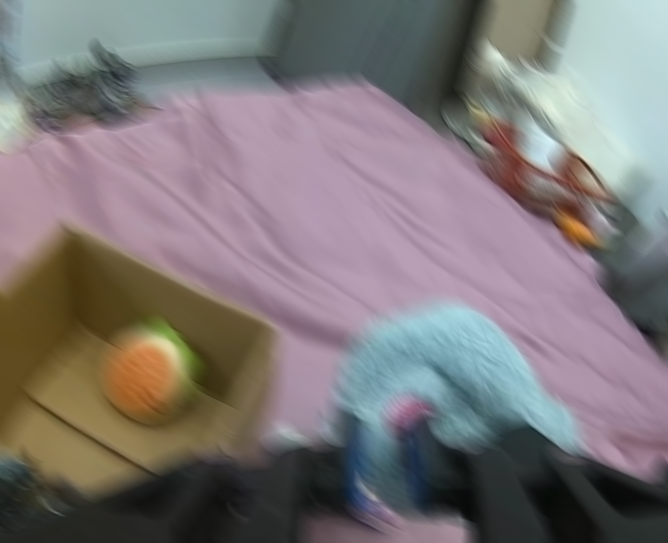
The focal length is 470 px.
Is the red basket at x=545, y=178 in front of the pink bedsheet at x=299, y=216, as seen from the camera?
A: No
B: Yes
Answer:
A
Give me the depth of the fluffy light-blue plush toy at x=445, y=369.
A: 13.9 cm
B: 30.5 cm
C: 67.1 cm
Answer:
A
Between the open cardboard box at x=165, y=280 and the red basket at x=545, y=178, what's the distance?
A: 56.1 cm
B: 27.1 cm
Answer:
A
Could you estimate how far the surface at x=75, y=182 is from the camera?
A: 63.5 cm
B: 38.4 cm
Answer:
B
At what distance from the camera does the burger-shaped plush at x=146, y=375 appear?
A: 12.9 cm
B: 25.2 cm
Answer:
B
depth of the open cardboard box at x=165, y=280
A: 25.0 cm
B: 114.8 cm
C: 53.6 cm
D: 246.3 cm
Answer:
A
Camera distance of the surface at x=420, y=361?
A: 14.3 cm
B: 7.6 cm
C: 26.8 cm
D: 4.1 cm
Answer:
A
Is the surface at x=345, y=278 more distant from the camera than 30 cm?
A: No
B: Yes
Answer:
B
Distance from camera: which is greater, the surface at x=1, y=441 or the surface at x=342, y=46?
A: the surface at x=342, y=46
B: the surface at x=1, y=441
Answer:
A
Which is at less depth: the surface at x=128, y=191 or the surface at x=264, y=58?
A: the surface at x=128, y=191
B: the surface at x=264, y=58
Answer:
A
